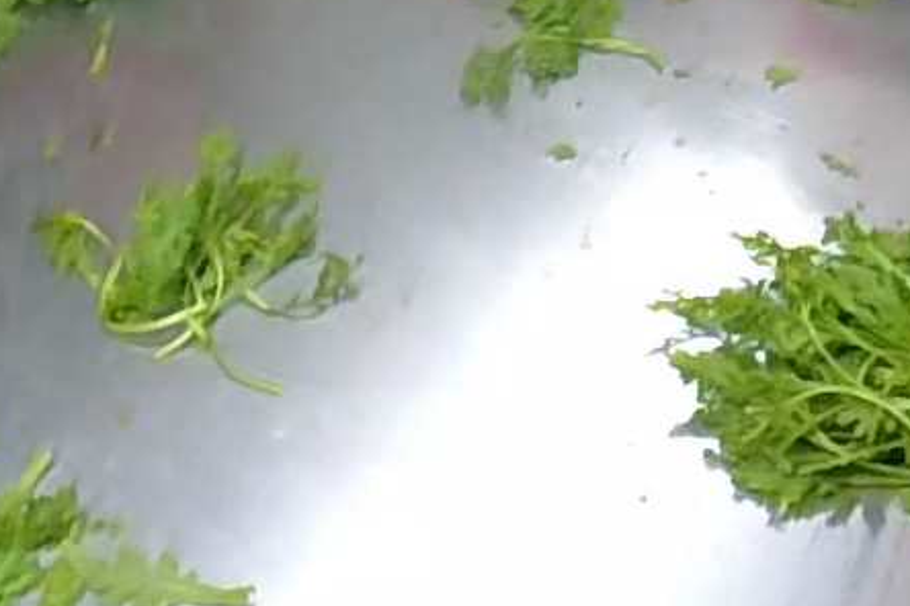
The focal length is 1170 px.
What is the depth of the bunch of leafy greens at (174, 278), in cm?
70.6
